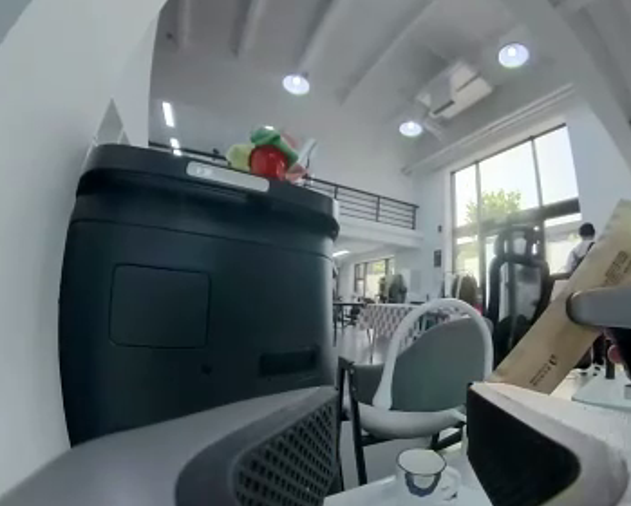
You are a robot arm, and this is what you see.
(1) Say which is more distant from the camera: pixel (266, 109) or pixel (185, 349).
Solution: pixel (266, 109)
(2) Do you think pixel (463, 40) or pixel (398, 405) is closer to the camera?
Solution: pixel (398, 405)
(3) Order pixel (243, 421) and pixel (427, 60) by distance to the camera: which is closest?
Solution: pixel (243, 421)
(4) What distance is there between pixel (398, 405) and pixel (427, 60)? A rough figure will do.
Solution: 608 cm
(5) What's the camera's distance to pixel (508, 443)? A rough figure will do.
Solution: 6 cm
(6) Roughly how far is pixel (508, 443) from pixel (185, 349) in the actual scene? A rough figure will do.
Solution: 47 cm
